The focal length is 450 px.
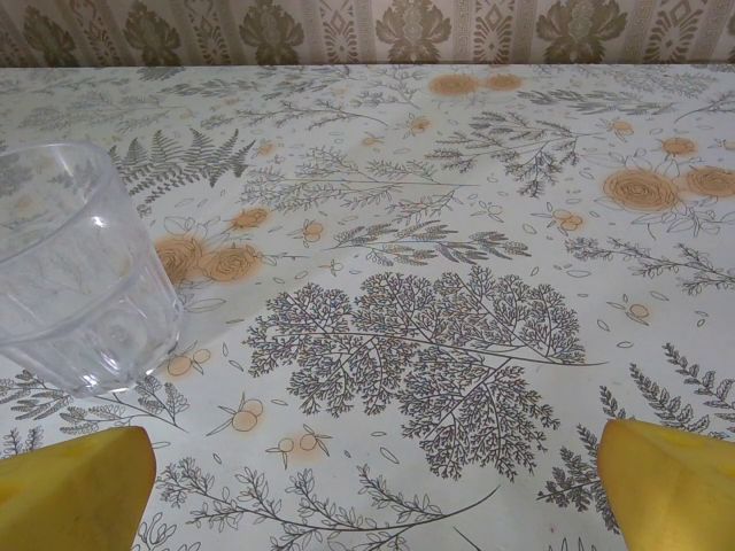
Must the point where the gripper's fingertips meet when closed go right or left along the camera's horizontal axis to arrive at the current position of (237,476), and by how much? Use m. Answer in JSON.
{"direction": "left", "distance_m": 0.054}

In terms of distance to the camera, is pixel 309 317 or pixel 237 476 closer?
pixel 237 476

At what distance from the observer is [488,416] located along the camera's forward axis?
0.592 ft

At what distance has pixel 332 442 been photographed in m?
0.180

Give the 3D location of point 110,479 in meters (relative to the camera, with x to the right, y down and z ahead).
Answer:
(-0.047, 0.037, 0.080)

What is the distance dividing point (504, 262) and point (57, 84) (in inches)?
20.29

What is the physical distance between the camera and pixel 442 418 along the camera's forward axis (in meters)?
0.182

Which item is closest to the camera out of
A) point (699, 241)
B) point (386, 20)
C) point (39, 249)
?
point (39, 249)

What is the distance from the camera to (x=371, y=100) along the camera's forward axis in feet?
1.220

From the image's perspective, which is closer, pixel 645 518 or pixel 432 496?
pixel 645 518

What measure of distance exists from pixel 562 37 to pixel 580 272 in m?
0.259

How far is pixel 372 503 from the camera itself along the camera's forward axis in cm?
16.3

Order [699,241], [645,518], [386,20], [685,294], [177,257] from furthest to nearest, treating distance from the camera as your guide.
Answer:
1. [386,20]
2. [177,257]
3. [699,241]
4. [685,294]
5. [645,518]

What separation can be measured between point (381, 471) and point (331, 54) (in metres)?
0.399

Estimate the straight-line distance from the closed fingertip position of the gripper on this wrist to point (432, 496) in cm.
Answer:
8.5

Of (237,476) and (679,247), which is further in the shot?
(679,247)

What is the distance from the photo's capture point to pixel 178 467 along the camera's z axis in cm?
17.9

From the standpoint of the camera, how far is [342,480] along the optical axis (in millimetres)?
170

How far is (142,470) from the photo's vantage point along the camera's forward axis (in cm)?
9.1

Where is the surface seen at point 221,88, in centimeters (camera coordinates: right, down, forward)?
(-14.2, -17.6, 42.1)

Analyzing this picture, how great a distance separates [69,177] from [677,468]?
9.12 inches

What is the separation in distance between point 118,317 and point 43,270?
0.040 metres

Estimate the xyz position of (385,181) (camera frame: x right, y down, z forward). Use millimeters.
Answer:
(9, -61, 294)

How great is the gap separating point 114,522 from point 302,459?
0.333 feet

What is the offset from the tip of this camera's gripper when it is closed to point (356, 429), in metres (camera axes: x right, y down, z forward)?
(-0.007, 0.027, 0.089)

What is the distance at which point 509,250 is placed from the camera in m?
0.240

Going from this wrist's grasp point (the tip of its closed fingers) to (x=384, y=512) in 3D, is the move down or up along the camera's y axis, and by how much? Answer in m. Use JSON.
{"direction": "down", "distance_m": 0.050}
